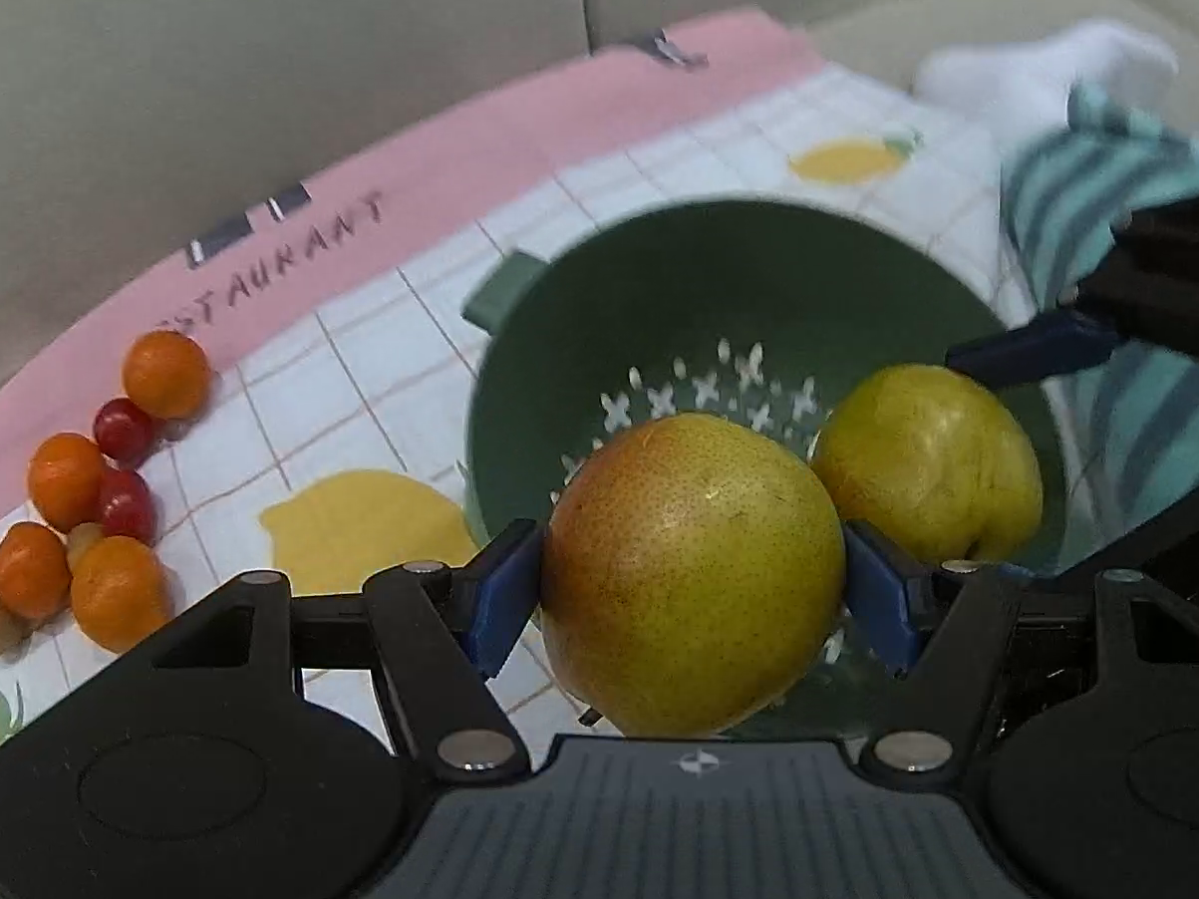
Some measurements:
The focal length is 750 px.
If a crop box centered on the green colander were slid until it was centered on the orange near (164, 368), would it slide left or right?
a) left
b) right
a)

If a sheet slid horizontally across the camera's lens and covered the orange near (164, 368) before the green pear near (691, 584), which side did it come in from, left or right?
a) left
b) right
a)

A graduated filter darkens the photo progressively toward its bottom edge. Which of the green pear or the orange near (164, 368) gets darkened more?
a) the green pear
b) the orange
a)

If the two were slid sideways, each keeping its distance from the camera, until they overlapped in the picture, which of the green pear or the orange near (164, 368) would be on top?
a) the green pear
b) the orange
a)

